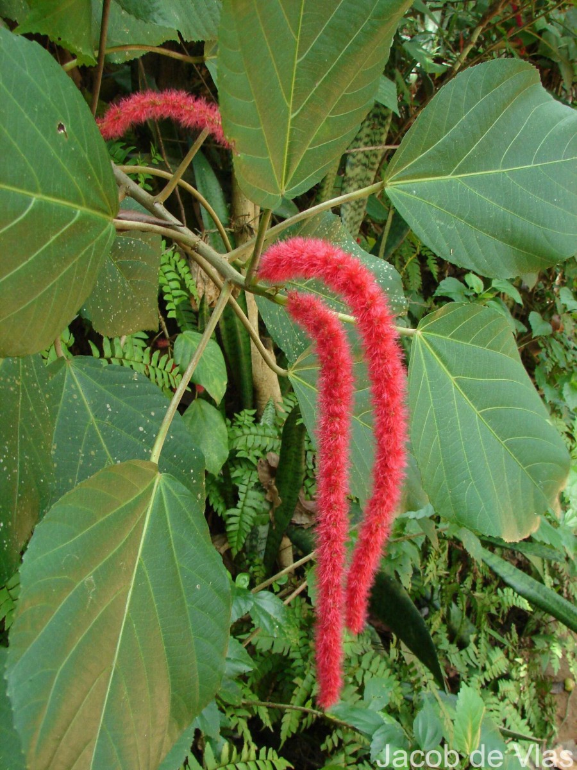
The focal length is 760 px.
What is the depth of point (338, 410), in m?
0.525
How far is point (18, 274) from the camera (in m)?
0.423
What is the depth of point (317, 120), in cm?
49.3
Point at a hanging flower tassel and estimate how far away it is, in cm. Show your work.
Location: (330, 482)
Endpoints: (318, 298), (333, 704)
Apparent size = √((333 - 318)² + (704 - 298)²) = 406 px
True size ≈ 28.4 cm
Distance = focal length · true size / apparent size = 760 · 28.4 / 406 = 53.2 cm
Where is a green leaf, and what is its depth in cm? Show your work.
Location: (480, 425)
Endpoints: (445, 305), (515, 538)
Apparent size = √((515 - 445)² + (538 - 305)²) = 243 px
True size ≈ 19.7 cm
Distance = focal length · true size / apparent size = 760 · 19.7 / 243 = 61.6 cm
